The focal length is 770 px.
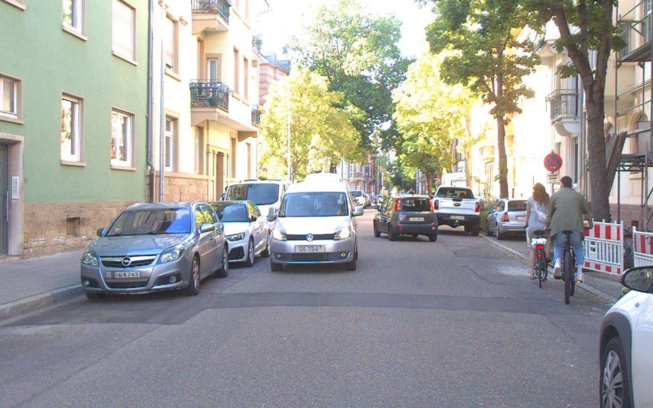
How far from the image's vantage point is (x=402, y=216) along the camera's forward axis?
998 inches

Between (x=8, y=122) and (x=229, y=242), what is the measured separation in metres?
4.96

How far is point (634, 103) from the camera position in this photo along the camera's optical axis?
79.1 feet

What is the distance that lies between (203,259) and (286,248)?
10.9 ft

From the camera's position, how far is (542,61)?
3650 centimetres

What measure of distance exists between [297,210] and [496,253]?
6.25 m

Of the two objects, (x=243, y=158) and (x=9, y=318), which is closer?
(x=9, y=318)

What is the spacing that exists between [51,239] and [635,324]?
14.7 meters

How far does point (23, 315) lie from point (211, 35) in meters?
21.8

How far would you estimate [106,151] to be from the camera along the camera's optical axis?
66.7 ft

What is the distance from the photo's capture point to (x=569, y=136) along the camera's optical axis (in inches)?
1295

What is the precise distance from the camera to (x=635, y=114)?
78.9ft

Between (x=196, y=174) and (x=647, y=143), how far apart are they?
16.2m

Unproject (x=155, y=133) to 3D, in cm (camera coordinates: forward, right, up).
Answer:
(2446, -548, 216)

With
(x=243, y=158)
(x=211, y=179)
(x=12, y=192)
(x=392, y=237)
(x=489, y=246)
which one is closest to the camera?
(x=12, y=192)

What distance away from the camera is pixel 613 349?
17.2ft

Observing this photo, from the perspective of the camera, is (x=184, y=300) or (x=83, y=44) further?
(x=83, y=44)

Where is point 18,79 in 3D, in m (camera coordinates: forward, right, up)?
(15.45, -6.28, 2.42)

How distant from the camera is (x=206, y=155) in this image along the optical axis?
102 ft

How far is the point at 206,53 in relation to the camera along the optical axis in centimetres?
3081

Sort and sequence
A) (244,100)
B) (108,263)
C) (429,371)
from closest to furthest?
(429,371) < (108,263) < (244,100)

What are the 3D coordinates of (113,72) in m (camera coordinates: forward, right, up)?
(20.76, -5.81, 3.42)

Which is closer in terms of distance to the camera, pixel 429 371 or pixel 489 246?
pixel 429 371
